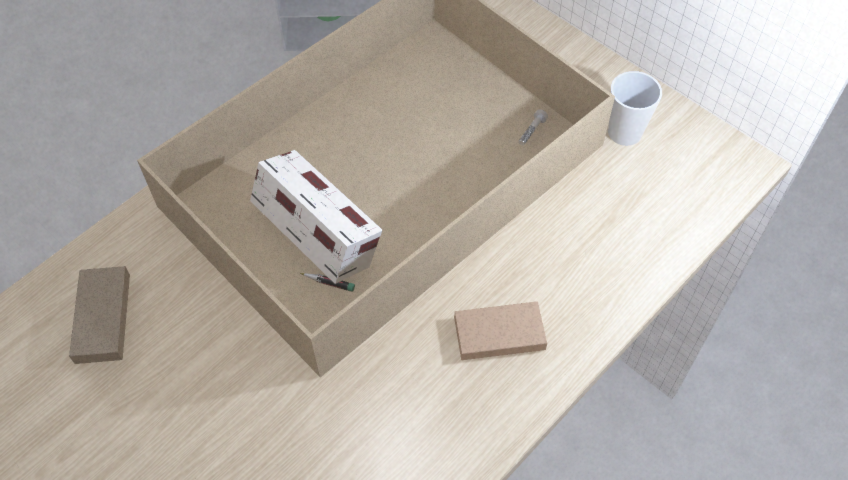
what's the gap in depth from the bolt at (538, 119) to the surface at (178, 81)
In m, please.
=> 1.33
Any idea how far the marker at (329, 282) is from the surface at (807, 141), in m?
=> 0.77
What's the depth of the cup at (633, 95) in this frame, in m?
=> 1.52
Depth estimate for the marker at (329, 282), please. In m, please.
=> 1.39
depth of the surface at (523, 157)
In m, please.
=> 1.52
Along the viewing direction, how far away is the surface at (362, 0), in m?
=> 2.85
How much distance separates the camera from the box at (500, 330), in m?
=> 1.34
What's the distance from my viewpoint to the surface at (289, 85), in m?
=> 1.51
